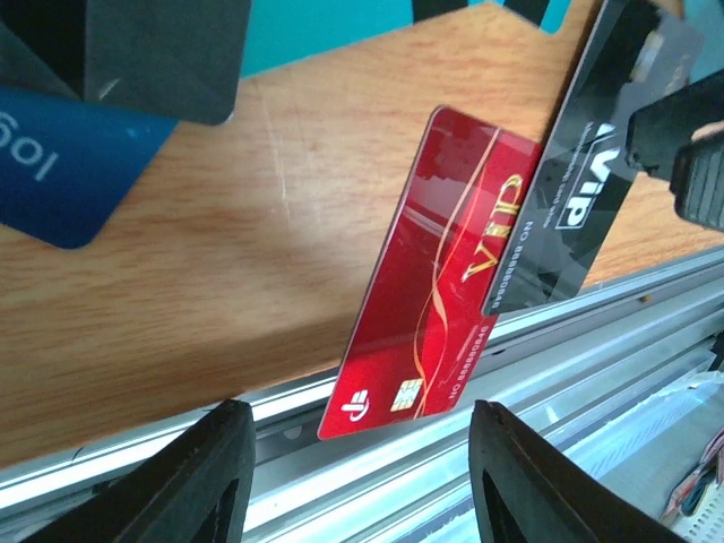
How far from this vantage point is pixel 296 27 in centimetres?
6.4

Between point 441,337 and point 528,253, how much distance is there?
0.035 m

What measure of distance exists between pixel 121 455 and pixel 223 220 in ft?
0.224

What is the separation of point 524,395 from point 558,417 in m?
0.046

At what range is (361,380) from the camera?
11.4cm

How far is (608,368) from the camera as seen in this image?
21.3 centimetres

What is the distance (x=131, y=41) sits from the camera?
54 millimetres

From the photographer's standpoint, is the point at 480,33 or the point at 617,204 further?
the point at 617,204

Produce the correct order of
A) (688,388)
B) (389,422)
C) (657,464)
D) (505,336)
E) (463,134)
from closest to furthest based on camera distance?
(463,134) → (389,422) → (505,336) → (688,388) → (657,464)

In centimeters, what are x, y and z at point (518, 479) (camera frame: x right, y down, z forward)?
(2.6, 3.5, 7.2)

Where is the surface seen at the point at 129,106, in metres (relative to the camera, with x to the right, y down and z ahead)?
(-0.030, -0.021, 0.058)

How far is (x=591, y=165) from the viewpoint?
0.401ft

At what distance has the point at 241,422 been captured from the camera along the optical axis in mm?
90

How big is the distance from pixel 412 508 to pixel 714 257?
23.1cm

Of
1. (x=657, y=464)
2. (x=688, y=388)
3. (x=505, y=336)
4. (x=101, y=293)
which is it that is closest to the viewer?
(x=101, y=293)

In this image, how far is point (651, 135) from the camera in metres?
0.115

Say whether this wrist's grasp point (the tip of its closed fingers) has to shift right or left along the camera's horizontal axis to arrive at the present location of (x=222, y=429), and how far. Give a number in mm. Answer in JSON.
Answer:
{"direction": "left", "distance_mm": 26}

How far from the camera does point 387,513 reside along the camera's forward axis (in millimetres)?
153

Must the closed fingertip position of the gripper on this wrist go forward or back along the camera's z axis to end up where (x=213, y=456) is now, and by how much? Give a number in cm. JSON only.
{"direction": "back", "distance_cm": 2.0}

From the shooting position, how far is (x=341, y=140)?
0.078m

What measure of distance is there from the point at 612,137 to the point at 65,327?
0.135 m

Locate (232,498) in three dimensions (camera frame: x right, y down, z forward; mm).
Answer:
(-25, 46, 88)

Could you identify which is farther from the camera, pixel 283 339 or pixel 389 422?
pixel 389 422

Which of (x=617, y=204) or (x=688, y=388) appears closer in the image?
(x=617, y=204)

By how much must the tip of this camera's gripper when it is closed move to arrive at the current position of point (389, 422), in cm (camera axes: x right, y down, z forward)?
(0.9, 1.2, 3.5)

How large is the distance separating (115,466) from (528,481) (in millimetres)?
92

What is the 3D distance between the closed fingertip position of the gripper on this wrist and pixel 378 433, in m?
0.041
